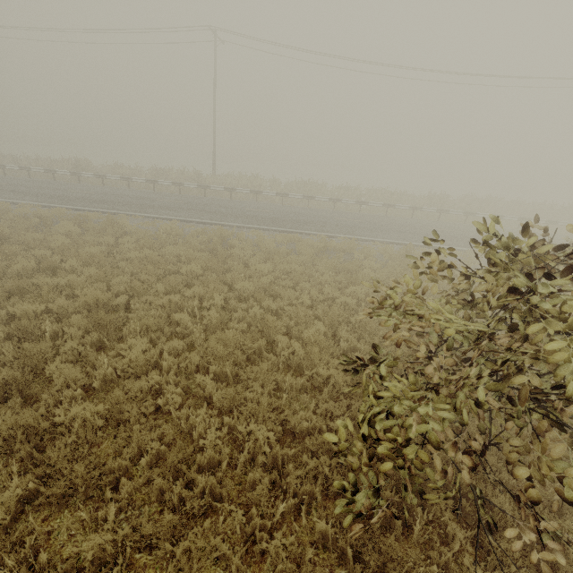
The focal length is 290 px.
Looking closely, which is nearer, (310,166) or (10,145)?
(10,145)

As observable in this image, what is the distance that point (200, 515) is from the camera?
3621 mm

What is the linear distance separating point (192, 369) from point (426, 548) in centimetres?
450

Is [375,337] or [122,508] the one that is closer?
[122,508]

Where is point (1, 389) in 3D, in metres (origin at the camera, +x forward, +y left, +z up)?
(4.57, 4.55, -1.65)

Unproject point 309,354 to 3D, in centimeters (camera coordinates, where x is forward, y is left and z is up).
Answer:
(602, -48, -144)

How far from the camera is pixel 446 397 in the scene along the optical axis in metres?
3.46

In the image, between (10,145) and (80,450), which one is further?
(10,145)

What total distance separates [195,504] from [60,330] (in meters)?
4.95

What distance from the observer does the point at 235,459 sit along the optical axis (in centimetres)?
421

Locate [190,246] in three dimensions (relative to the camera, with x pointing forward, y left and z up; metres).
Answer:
(11.15, 3.75, 1.55)

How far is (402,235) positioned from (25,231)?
1739 centimetres

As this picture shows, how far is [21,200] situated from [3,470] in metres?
17.8

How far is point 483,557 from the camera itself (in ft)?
11.3

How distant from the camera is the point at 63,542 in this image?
327 cm

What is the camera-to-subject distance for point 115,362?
5.50 metres

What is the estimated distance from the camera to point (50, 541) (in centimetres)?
327

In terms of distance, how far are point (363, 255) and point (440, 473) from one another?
9.70 meters

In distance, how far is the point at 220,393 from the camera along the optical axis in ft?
16.5

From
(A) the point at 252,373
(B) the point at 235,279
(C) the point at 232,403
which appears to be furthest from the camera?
(B) the point at 235,279

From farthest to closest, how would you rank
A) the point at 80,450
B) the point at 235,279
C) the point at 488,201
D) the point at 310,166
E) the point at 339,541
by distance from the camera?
1. the point at 310,166
2. the point at 488,201
3. the point at 235,279
4. the point at 80,450
5. the point at 339,541

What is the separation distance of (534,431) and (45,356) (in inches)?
289
